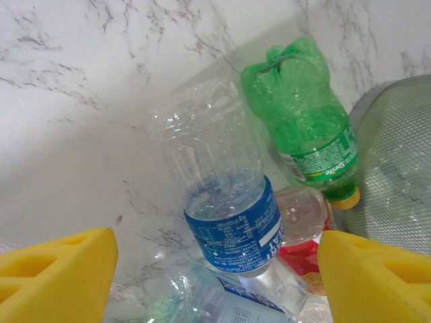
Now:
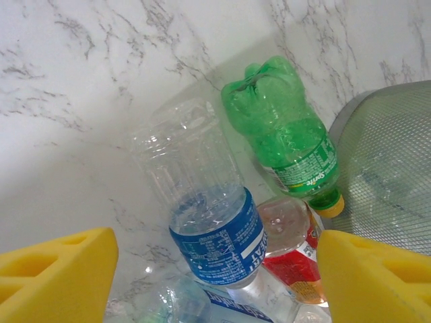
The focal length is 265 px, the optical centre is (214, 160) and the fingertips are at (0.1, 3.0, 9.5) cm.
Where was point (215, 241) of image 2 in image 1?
[234, 228]
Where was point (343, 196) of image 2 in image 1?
[359, 188]
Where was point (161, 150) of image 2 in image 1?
[184, 130]
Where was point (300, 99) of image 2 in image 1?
[326, 84]
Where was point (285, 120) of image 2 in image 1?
[308, 105]
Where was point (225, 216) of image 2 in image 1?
[245, 202]
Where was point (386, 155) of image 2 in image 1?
[408, 147]
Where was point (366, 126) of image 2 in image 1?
[386, 117]
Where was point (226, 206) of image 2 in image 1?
[247, 191]
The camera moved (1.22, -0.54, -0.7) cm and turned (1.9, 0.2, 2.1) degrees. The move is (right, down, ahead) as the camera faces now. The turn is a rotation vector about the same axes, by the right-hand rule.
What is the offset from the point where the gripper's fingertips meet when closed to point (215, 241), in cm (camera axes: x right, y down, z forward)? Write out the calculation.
In image 1: (234, 228)
Lens distortion: small
Without the rotation = (234, 228) rotated by (-1.9, -0.2, -2.1) degrees = (236, 237)
Parallax in x = 236 - 215 = 21 px
Pixels from centre = 236 - 214 = 22 px
Depth = (focal length * move right - pixels from centre * move ahead) / parallax = (265 * 1.22 - 22 * (-0.7)) / 21 = (323.3 - (-15.4)) / 21 = 338.7 / 21 = 16.1 cm
Right of the camera = (x - centre x) * depth / focal length = (215 - 214) * 16.1 / 265 = 0.1 cm
Down from the camera = (y - centre y) * depth / focal length = (241 - 160) * 16.1 / 265 = 4.9 cm
From the fingertips = (right, down, depth) - fingertips = (0.1, 4.9, 16.1) - (0.1, 3.0, 9.5) = (0.0, 1.9, 6.6) cm
If I closed now, would that point be between the fingertips? no
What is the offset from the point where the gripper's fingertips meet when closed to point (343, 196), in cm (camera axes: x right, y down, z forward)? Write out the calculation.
In image 1: (359, 188)
Lens distortion: small
Without the rotation = (359, 188) rotated by (-1.9, -0.2, -2.1) degrees = (359, 192)
Parallax in x = 359 - 343 = 16 px
Pixels from centre = 359 - 214 = 145 px
Depth = (focal length * move right - pixels from centre * move ahead) / parallax = (265 * 1.22 - 145 * (-0.7)) / 16 = (323.3 - (-101.5)) / 16 = 424.8 / 16 = 26.6 cm
Right of the camera: about 13.1 cm
Down from the camera: about 3.6 cm
From the fingertips = (right, down, depth) - fingertips = (13.1, 3.6, 26.6) - (0.1, 3.0, 9.5) = (13.0, 0.6, 17.1) cm
If I closed now, would that point be between the fingertips? no
